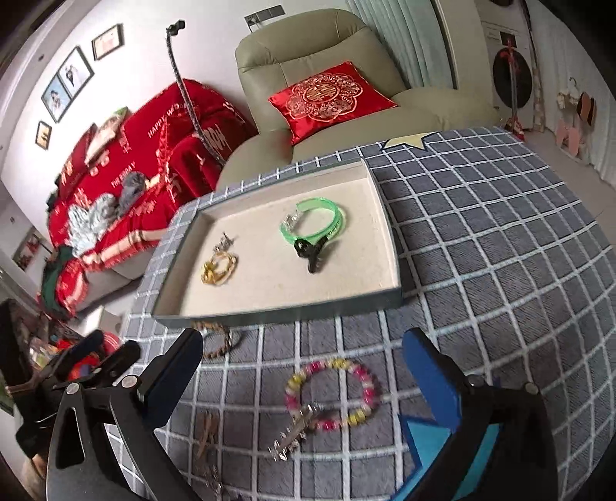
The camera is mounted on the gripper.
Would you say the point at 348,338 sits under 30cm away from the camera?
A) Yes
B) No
A) Yes
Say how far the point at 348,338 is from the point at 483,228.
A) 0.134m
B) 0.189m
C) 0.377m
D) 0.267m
B) 0.189m
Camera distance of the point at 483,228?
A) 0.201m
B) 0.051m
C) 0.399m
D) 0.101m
A) 0.201m
